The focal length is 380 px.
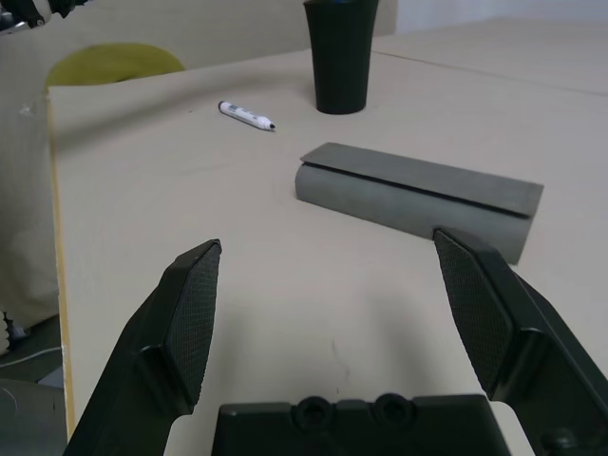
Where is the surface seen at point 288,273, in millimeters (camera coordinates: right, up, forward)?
(-6, -27, 216)

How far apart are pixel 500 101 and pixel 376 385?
415mm

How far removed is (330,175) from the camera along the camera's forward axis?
25.5 centimetres

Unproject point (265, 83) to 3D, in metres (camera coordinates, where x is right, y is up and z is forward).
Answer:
(-0.051, 0.216, 0.561)

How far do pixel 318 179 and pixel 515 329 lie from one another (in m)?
0.192

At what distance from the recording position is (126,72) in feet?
2.810

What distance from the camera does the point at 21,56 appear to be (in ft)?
2.693

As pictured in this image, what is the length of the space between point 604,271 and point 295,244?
0.181 meters

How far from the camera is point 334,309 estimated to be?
0.194 metres

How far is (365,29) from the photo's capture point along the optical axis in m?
0.378

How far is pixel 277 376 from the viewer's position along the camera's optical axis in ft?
0.537

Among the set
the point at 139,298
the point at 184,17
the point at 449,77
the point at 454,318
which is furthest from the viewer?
the point at 184,17

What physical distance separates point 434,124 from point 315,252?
24.1 cm

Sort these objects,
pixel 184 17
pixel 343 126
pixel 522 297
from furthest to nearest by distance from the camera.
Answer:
pixel 184 17 > pixel 343 126 > pixel 522 297

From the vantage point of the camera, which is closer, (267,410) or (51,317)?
(267,410)

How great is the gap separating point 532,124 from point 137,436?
44.3cm

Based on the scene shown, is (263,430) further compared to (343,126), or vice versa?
(343,126)

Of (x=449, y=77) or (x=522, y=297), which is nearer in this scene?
(x=522, y=297)

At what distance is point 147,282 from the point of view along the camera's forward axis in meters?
0.212

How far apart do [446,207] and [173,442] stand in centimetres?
18.0

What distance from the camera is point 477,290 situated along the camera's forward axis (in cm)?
9.6

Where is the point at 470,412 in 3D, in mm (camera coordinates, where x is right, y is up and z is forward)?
(28, -31, 61)

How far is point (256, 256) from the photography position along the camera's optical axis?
0.229 m
